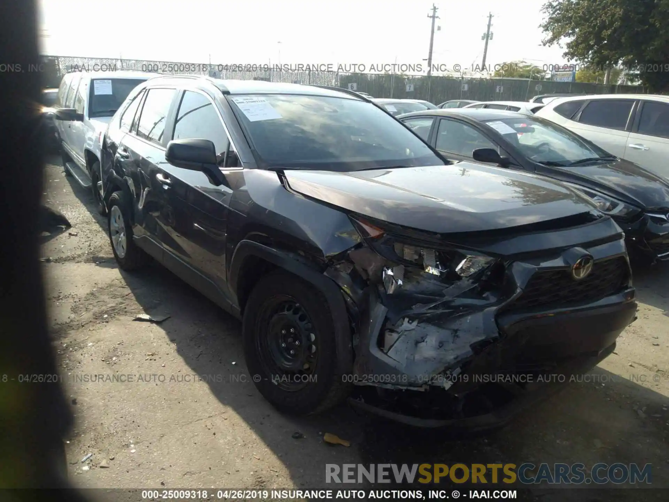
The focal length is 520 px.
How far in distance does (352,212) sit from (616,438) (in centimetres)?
197

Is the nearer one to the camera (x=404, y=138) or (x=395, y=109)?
(x=404, y=138)

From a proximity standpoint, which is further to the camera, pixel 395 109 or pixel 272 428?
pixel 395 109

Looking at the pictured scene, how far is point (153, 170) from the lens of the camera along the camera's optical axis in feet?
13.2

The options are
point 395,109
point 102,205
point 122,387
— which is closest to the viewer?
point 122,387

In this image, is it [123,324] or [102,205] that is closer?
[123,324]

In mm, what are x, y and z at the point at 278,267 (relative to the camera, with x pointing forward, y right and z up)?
(2854, -309, -91)

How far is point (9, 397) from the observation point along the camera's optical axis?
3.16 m

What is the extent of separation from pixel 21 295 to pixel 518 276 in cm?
296

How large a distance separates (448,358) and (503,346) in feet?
0.84

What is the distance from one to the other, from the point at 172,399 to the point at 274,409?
65 cm

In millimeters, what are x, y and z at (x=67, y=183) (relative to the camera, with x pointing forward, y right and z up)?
(9477, -4873, 1229)

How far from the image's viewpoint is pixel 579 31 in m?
20.6

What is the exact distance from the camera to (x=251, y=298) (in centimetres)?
298

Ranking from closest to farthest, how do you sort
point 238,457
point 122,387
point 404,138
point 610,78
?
point 238,457
point 122,387
point 404,138
point 610,78

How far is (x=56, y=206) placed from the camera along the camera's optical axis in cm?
759

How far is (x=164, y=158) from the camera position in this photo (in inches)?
153

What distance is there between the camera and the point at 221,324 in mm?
4137

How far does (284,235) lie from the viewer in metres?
2.68

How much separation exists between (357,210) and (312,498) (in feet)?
4.48

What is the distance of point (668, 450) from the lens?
2811 millimetres

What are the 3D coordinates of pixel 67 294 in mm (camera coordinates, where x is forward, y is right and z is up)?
(4637, -2378, -390)

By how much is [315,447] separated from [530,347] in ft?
4.04
